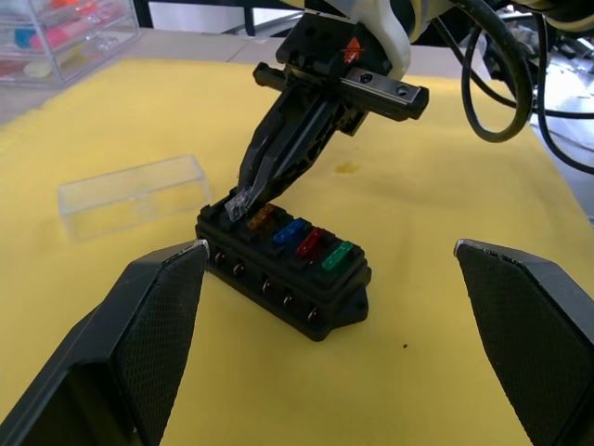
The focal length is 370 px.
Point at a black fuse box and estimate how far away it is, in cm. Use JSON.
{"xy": [306, 274], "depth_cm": 16.7}
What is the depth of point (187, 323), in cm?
8.6
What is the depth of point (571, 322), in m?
0.06
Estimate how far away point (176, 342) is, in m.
0.08
